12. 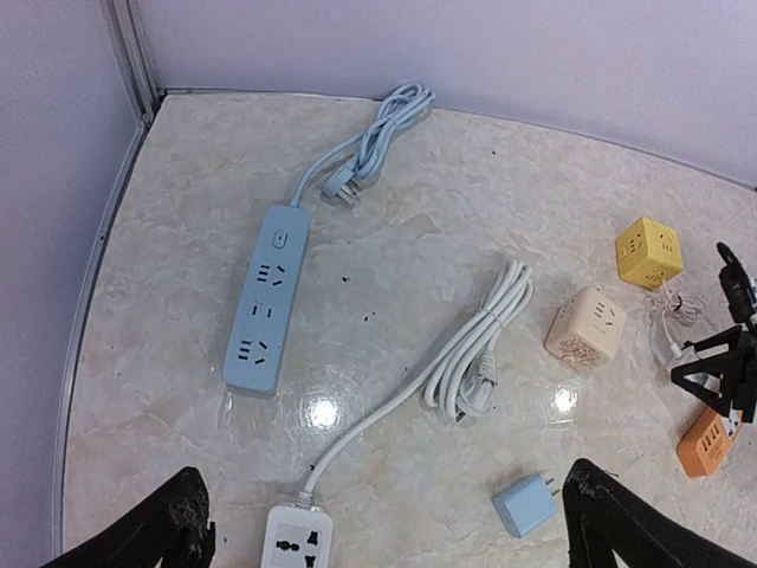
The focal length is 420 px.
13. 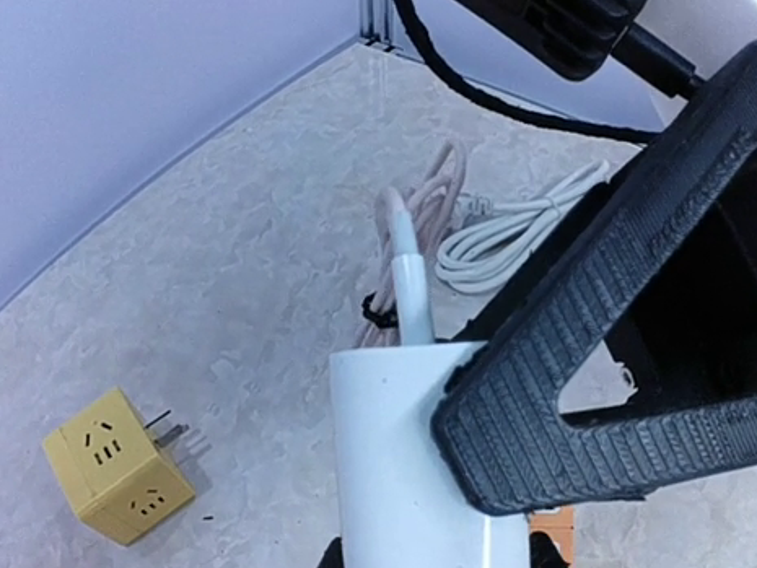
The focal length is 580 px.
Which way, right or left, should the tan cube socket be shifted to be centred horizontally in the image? Right.
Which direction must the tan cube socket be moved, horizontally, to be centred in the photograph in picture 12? Left.
